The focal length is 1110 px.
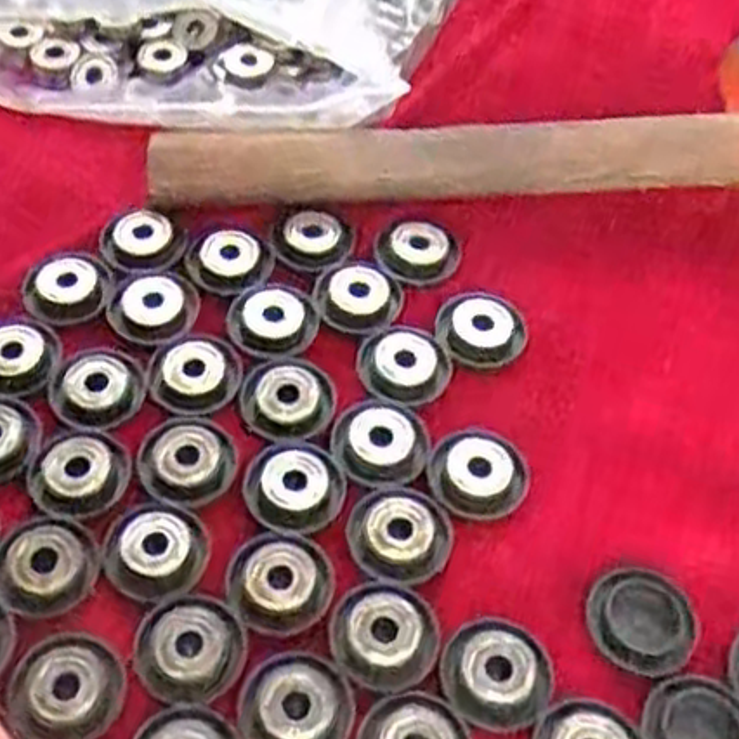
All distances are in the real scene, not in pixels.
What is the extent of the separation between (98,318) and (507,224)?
0.161 meters

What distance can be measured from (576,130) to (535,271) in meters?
0.058

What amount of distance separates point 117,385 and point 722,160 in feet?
0.816

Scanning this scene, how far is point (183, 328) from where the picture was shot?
407 mm

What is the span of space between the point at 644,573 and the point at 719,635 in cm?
2.8

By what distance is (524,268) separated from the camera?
43.2cm

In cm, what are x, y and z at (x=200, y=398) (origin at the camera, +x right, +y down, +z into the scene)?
(-6.0, 1.0, 39.1)

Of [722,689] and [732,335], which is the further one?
[732,335]

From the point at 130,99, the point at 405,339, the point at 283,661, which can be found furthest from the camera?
the point at 130,99

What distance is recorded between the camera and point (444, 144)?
1.411 ft

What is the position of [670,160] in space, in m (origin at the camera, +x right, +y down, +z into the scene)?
(0.120, -0.084, 0.448)

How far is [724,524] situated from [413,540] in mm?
106

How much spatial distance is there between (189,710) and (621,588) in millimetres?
138

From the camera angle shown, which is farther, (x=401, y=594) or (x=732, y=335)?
(x=732, y=335)

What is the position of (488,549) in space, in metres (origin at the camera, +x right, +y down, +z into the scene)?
(0.038, 0.058, 0.367)

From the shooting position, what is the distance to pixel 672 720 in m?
0.339

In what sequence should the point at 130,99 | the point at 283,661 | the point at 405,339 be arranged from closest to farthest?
the point at 283,661 < the point at 405,339 < the point at 130,99

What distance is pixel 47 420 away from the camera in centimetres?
38.1

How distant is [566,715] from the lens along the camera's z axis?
334 millimetres

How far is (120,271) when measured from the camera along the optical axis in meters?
0.417

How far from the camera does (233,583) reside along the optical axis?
0.354 metres

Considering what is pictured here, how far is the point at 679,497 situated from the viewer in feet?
1.284

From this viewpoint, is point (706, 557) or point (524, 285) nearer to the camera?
point (706, 557)
